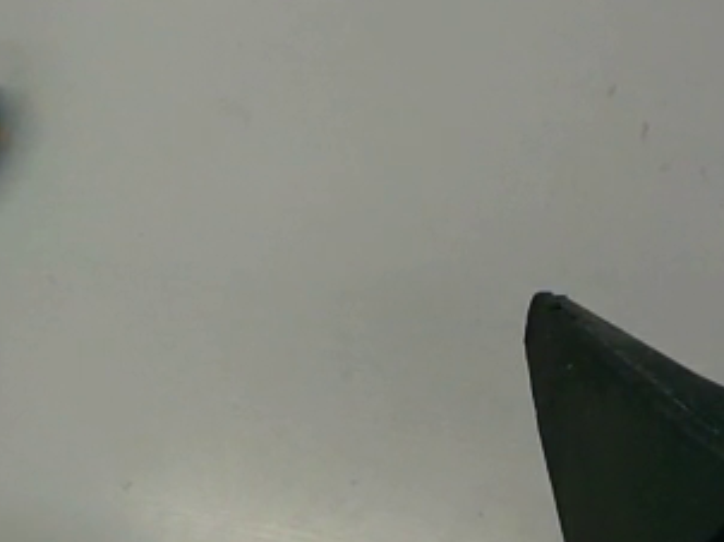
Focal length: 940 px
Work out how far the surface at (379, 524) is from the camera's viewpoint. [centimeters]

51.1

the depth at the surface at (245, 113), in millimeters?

670

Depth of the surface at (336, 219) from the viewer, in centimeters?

60.4

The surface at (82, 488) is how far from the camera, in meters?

0.577

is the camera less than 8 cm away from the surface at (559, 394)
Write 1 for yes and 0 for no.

0

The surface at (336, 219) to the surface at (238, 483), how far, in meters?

0.174

